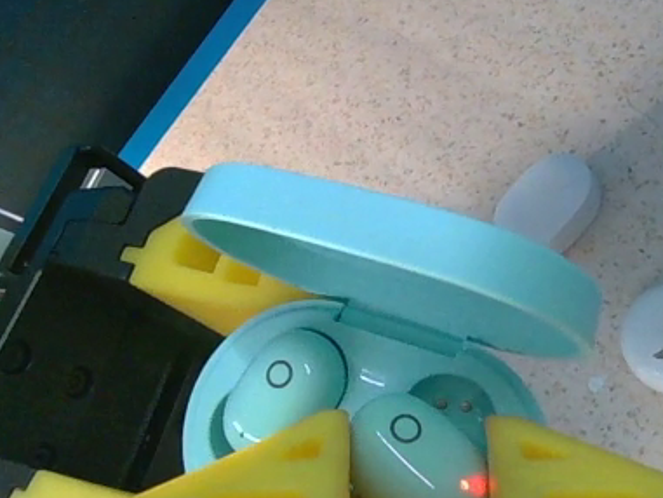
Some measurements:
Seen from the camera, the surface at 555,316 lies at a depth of 8.0 cm.
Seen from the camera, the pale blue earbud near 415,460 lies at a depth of 8.6 cm.
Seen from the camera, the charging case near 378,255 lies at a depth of 7.9 cm.
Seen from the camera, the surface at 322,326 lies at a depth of 11.2 cm.
